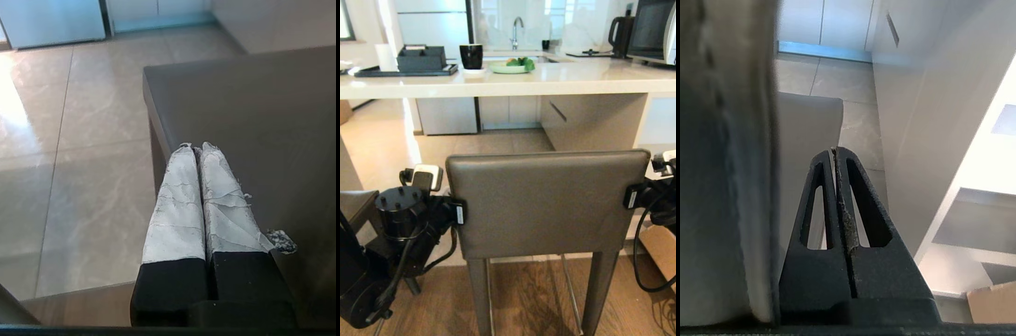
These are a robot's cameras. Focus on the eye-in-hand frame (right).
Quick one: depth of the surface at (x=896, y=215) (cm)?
Somewhere near 79.9 cm.
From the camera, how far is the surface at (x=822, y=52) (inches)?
Close to 80.9 in.
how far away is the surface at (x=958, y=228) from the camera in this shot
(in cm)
That's 91.7 cm.
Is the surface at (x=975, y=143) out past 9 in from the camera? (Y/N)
Y.
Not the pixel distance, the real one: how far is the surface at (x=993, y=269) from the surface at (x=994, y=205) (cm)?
Best guess: 26.0 cm.
